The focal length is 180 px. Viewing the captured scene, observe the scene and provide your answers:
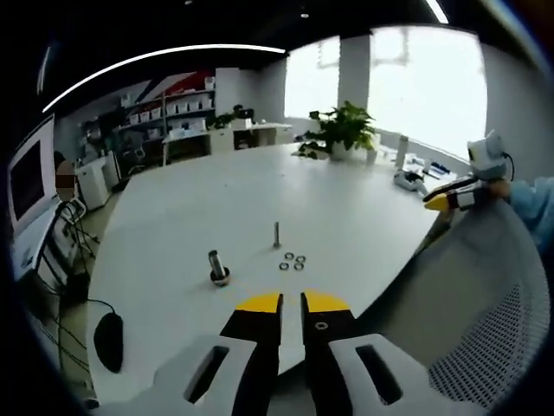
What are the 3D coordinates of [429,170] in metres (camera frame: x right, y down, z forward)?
(1.125, -0.324, 1.121)

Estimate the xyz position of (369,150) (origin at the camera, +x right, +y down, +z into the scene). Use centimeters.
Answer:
(49.6, -37.4, 101.5)

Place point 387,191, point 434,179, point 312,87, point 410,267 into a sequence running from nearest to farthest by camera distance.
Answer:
point 410,267 → point 387,191 → point 434,179 → point 312,87

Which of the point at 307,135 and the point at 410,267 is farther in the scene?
the point at 307,135

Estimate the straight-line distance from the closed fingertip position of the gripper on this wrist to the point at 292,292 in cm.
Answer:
18.3

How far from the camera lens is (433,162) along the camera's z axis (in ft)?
4.109

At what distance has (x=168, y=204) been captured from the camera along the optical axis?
0.524 meters

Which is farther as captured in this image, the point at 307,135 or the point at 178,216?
the point at 307,135

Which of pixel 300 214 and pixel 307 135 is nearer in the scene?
pixel 300 214

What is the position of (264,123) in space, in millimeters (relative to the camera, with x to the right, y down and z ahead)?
(-543, -1933, 3718)

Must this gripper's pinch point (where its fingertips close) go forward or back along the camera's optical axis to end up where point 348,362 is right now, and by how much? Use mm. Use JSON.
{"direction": "back", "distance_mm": 80}

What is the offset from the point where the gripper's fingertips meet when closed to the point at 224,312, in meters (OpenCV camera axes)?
(-0.098, 0.108, 0.119)

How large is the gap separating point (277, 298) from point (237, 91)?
18.904 feet

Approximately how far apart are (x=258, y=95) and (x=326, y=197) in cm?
548.6

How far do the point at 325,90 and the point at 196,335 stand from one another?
3667 millimetres

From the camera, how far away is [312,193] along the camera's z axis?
0.619 m

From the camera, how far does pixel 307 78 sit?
3.083 m

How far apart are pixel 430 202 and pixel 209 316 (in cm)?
40.9

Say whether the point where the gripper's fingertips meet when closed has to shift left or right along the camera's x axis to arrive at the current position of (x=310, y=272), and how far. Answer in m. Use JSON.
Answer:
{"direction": "right", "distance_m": 0.042}

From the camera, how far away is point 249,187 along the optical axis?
64.8 centimetres

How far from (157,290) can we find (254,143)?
12.885 feet

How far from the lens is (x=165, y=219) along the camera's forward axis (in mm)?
452

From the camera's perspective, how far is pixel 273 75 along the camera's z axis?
12.796 ft

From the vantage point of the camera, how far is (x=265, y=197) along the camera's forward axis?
58.4cm

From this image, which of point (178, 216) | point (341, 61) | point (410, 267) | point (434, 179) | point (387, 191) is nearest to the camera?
point (410, 267)

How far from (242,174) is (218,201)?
0.806 feet

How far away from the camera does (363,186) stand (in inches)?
27.31
